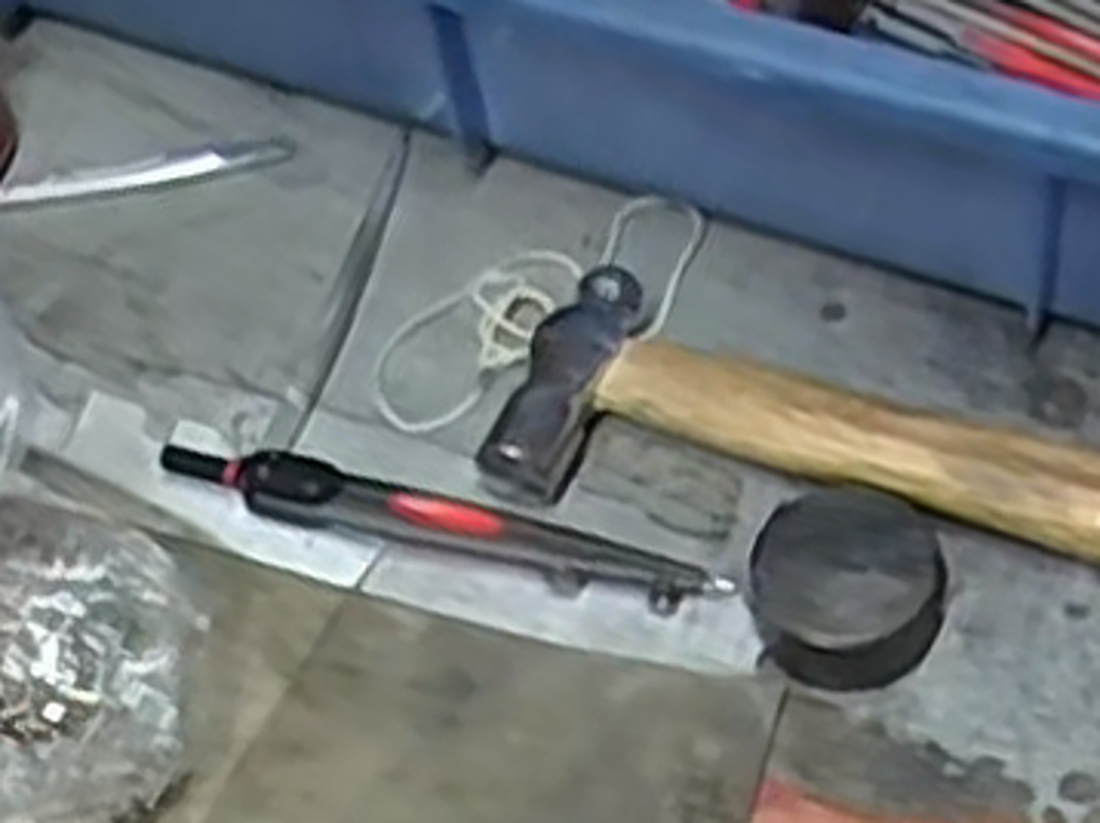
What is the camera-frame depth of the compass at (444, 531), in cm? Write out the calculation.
Edges: (161, 452), (728, 593)
Real span parallel to the image plane ≈ 13.0 cm
Span in the image = sqrt((728 - 161)^2 + (593 - 452)^2) = 584 px
Focal length ≈ 1980 px
Distance = focal length * real span / span in the image = 1980 * 13.0 / 584 = 44.1 cm
